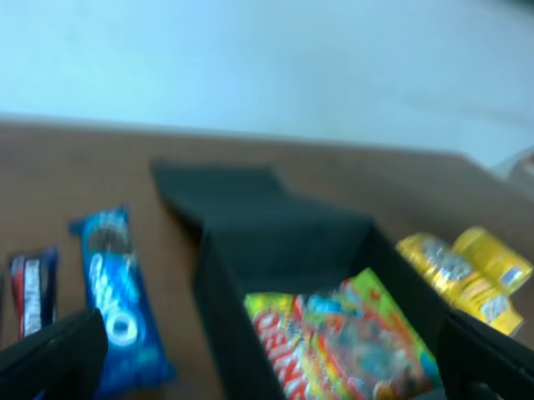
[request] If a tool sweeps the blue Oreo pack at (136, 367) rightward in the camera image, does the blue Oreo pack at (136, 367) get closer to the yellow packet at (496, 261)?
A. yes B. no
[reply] A
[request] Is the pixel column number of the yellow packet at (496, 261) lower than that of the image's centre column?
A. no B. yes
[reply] A
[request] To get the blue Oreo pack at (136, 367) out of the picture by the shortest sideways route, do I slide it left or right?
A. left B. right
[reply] A
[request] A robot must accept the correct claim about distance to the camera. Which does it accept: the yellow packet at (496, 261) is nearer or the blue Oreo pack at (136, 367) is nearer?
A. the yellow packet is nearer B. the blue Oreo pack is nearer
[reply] B
